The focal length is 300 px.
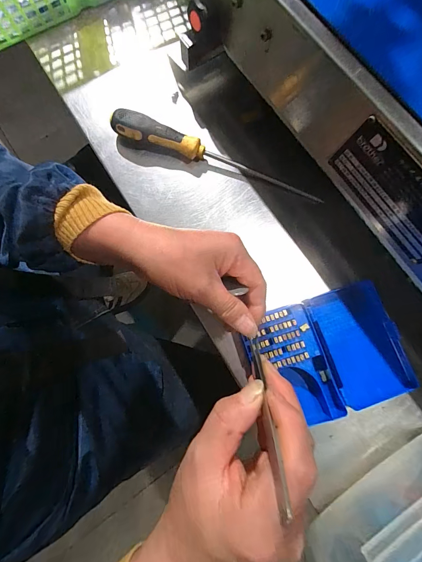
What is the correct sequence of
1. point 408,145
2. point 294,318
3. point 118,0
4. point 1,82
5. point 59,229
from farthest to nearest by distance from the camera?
point 1,82 → point 118,0 → point 294,318 → point 59,229 → point 408,145

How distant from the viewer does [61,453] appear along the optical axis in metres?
0.353

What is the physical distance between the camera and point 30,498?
1.013ft

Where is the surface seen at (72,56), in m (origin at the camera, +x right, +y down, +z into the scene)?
(-0.187, -0.305, 0.342)

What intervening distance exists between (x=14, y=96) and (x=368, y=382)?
1.590m

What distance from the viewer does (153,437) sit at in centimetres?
45.5

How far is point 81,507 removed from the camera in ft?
1.337

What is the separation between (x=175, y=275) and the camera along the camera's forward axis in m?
0.224

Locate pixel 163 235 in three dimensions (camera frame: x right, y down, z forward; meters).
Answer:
(-0.039, -0.039, 0.227)

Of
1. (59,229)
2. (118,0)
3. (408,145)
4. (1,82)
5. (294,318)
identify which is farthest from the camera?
(1,82)

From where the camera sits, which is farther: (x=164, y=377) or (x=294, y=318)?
(x=164, y=377)

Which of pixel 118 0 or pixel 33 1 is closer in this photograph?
pixel 33 1

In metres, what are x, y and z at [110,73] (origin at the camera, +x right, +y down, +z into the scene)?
(-0.133, -0.275, 0.342)

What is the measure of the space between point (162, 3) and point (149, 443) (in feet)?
2.052

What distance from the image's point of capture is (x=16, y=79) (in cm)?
106.4

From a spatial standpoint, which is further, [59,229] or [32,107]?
[32,107]

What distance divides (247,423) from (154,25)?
47.5 centimetres

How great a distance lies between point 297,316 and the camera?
302mm

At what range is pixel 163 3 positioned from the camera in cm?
36.0

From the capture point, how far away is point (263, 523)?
0.172m

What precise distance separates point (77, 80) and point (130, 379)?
417 millimetres

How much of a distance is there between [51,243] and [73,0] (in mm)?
361

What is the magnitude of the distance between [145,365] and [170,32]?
0.483 m
